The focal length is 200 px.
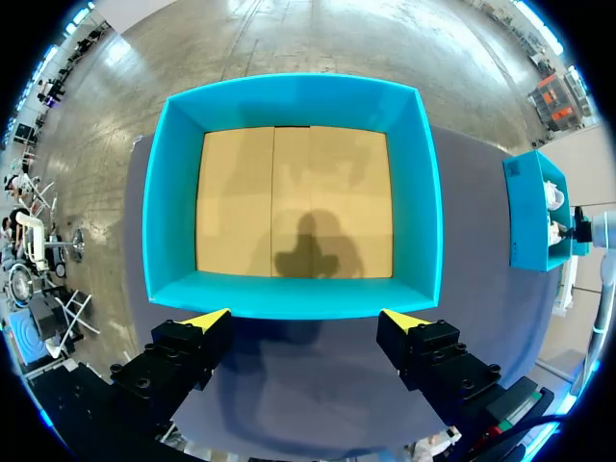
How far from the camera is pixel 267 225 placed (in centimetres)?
33.8

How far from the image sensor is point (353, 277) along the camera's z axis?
1.107 feet

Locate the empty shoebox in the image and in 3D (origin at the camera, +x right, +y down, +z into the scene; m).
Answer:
(290, 294), at (-0.021, 0.077, 0.260)

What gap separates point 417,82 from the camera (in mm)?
1068

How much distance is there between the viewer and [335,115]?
0.991ft

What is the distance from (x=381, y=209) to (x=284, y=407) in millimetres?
475

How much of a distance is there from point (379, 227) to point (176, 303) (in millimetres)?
332

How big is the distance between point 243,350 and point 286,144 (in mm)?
397

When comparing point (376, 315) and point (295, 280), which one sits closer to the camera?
point (376, 315)

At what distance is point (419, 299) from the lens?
216 millimetres

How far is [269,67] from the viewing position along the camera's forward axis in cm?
108.0

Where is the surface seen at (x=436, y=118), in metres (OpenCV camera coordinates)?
(0.943, -0.848, 1.072)

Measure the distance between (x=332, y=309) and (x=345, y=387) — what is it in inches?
11.12

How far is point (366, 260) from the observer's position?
0.338m

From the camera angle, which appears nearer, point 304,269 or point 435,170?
point 435,170

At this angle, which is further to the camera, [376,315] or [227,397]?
[227,397]

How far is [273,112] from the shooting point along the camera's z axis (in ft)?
0.959

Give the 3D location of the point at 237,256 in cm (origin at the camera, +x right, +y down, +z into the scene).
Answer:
(-12.0, 3.6, 33.8)
